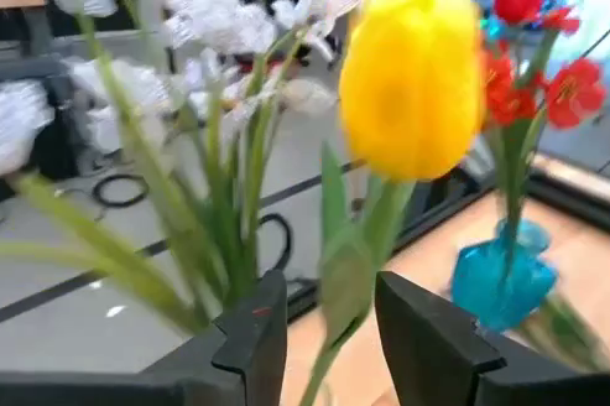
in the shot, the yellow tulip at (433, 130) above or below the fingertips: above
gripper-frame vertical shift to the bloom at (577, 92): up: 0.051 meters
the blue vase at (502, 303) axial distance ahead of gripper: 0.232 meters
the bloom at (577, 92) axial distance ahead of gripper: 0.134 meters
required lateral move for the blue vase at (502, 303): right
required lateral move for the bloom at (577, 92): right
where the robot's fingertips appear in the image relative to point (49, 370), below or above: above
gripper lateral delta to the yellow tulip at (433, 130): right: 0.023 meters
